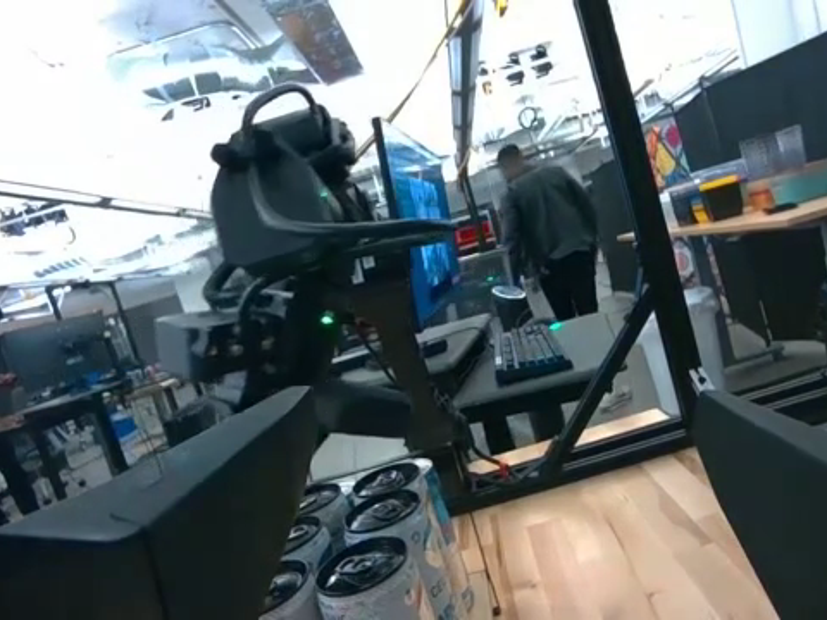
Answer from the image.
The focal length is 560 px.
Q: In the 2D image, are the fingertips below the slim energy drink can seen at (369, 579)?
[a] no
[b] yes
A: a
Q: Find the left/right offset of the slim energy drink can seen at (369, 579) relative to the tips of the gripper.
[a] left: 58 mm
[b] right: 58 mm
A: a
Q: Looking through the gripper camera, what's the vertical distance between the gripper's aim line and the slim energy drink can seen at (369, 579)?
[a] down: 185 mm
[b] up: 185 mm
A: a
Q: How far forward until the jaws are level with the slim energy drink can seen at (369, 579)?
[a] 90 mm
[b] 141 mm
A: b
